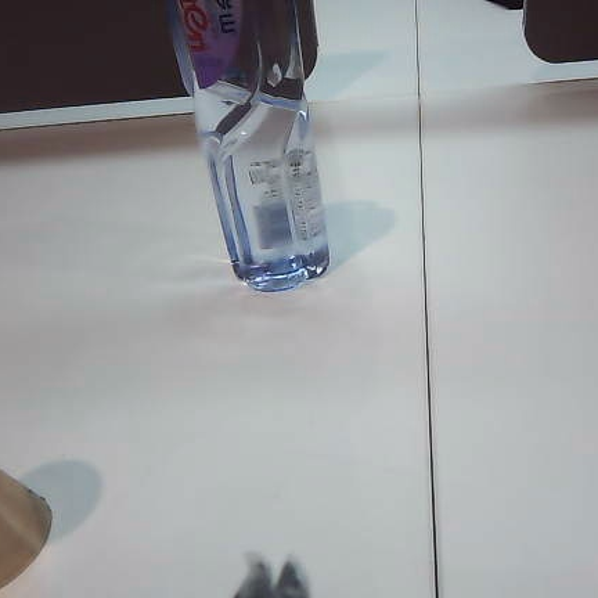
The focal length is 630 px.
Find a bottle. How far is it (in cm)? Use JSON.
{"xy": [237, 47], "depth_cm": 29.3}
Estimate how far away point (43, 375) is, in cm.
33.7
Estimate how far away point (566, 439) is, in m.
0.262
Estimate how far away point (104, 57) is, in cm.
63.3
